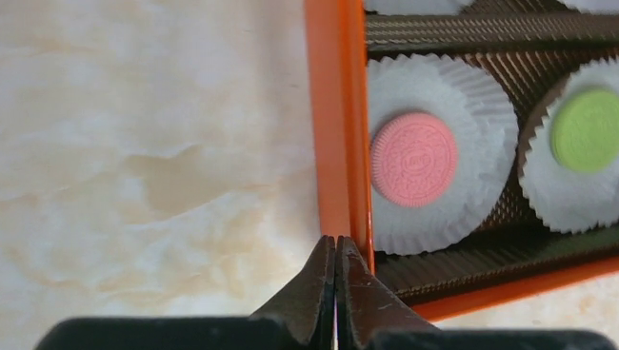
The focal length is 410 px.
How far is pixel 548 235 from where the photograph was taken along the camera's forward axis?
215mm

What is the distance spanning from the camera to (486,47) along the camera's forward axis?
187 mm

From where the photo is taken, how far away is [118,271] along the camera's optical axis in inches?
7.02

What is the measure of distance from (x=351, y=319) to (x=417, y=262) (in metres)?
0.127

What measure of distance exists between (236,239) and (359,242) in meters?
0.062

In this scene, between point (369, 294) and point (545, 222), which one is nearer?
point (369, 294)

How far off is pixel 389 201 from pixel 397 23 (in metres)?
0.076

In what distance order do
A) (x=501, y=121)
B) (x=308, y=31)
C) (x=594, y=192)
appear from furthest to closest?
(x=594, y=192)
(x=501, y=121)
(x=308, y=31)

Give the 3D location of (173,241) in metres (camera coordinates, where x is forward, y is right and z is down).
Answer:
(0.181, -0.059, 0.029)

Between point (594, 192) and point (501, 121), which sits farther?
point (594, 192)

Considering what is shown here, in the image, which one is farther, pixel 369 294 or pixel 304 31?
pixel 304 31

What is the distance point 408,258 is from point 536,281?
0.066 meters

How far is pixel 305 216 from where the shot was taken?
193 millimetres

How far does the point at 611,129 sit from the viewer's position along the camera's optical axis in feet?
0.693

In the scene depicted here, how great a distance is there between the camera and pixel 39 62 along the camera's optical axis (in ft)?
0.519

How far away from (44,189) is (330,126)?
11.5 centimetres

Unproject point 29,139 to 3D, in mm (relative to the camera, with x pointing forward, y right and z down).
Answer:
(162, -106, -13)

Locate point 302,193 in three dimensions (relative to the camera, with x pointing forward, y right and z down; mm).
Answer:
(191, -3, 9)

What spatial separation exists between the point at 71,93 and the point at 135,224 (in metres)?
0.056

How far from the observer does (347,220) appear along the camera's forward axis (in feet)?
0.510

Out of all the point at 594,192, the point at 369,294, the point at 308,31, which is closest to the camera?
the point at 369,294

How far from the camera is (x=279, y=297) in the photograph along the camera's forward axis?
92 mm

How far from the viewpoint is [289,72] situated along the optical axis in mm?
179
